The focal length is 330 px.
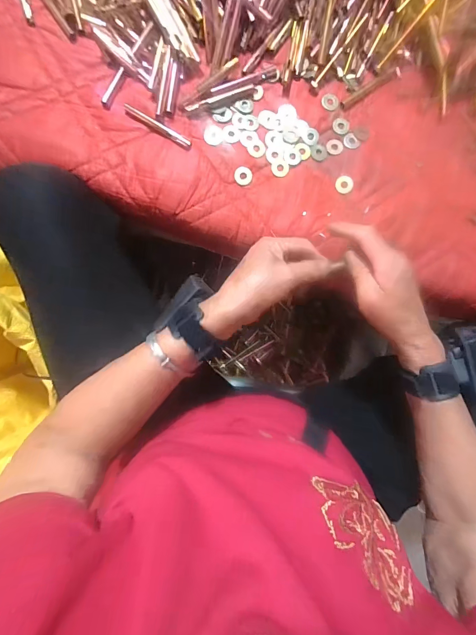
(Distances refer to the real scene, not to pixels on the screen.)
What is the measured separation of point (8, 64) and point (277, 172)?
1.116ft

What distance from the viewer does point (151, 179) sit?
0.392 m

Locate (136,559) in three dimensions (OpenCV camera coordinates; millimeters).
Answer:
(-58, 141, 206)

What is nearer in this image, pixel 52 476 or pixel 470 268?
pixel 52 476

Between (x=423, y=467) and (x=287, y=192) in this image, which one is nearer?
(x=423, y=467)

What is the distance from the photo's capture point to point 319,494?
0.273 meters

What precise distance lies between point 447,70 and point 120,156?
429mm

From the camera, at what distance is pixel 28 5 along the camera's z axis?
1.284 feet

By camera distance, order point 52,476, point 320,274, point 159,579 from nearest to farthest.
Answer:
point 159,579 < point 52,476 < point 320,274

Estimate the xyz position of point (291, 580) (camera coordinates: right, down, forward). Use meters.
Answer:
(0.032, 0.152, 0.199)

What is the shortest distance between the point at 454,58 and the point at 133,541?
1.984 feet

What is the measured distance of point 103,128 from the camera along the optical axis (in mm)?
399

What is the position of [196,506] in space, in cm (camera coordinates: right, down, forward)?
(-2.7, 12.9, 23.8)

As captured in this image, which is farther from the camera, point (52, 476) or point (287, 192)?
point (287, 192)

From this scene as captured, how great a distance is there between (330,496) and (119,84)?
1.643ft

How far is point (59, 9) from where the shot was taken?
391 millimetres

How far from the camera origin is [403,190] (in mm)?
402

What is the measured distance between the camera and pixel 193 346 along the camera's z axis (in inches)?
12.18

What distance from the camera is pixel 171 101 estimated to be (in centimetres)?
39.7

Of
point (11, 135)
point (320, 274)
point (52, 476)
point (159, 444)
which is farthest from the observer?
point (11, 135)

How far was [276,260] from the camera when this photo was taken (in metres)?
0.321

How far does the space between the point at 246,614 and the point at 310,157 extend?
1.424 ft

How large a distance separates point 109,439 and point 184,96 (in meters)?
0.397
